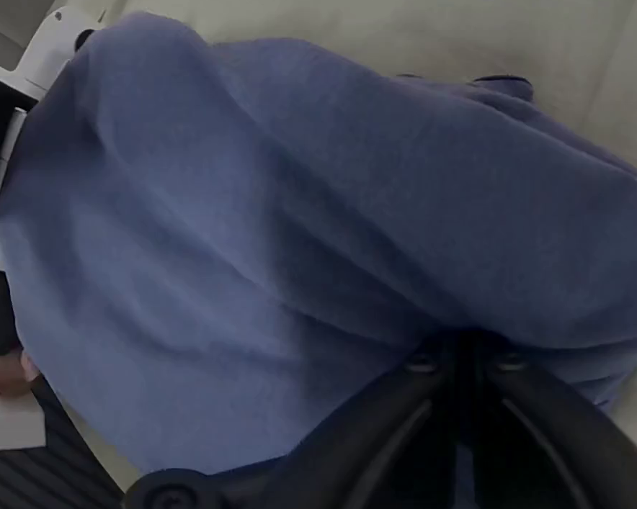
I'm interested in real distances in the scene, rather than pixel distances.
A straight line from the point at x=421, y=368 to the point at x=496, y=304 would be 2.4 centimetres long.
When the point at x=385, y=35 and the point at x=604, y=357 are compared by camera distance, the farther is the point at x=385, y=35.
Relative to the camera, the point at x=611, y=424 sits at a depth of 5.8 centimetres.
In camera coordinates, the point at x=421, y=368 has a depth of 9.0 centimetres.
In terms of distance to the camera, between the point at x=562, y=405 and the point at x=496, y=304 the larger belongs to the point at x=496, y=304.
